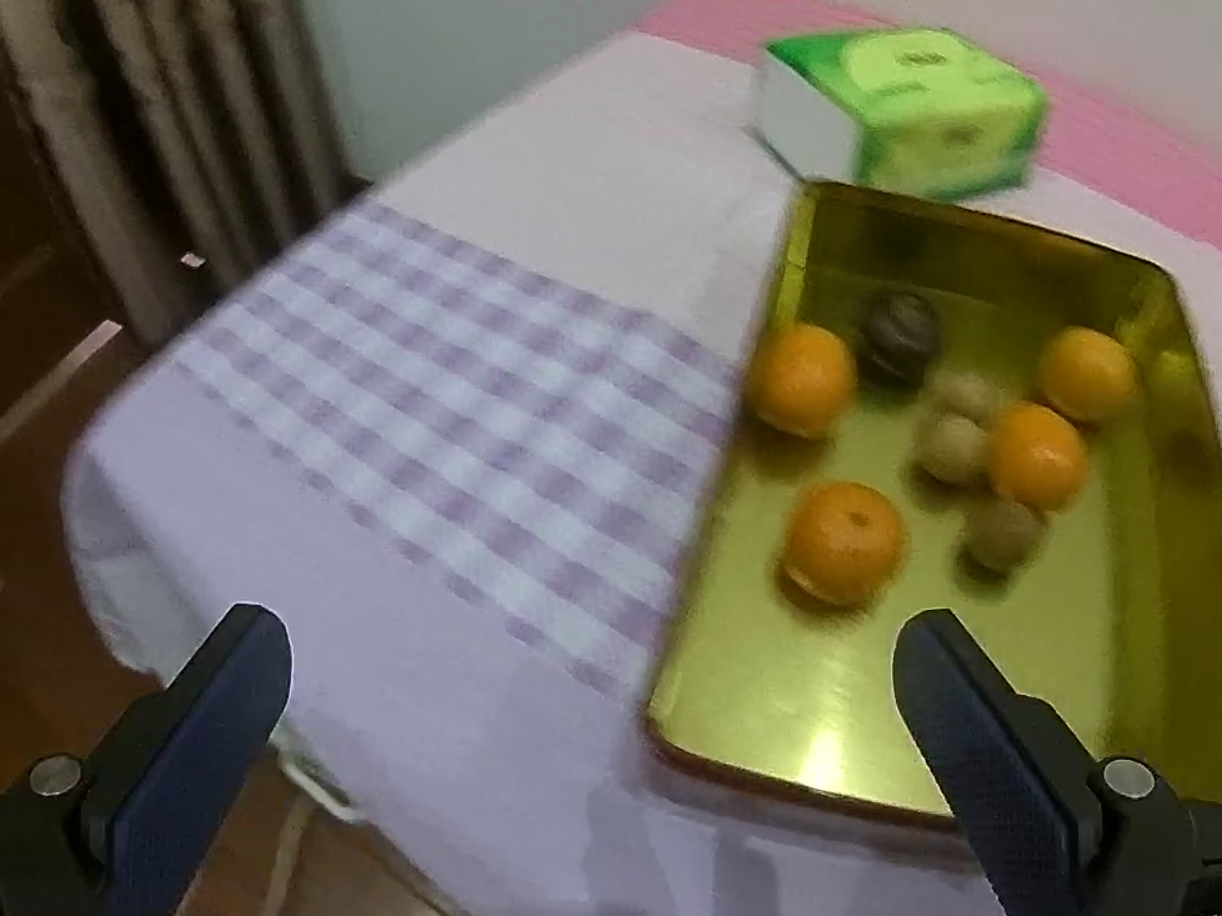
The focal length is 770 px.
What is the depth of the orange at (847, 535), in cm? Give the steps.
Real span ≈ 3.7 cm
Edge pixels: (817, 598), (871, 488)
Span in pixels = sqrt((871 - 817)^2 + (598 - 488)^2) = 123 px
Distance = focal length * real span / span in pixels = 770 * 3.7 / 123 = 23.2 cm
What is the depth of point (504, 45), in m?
0.807
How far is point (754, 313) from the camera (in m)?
0.321
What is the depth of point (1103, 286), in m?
0.278
